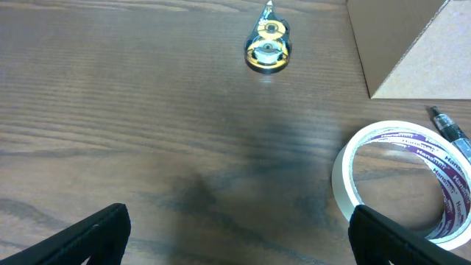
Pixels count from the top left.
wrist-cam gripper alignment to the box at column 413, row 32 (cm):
right 11.8, up 6.3
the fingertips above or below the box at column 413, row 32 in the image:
below
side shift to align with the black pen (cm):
right 17.5
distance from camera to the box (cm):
15.8
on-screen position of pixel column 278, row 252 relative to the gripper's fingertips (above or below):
below
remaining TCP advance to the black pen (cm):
10.3
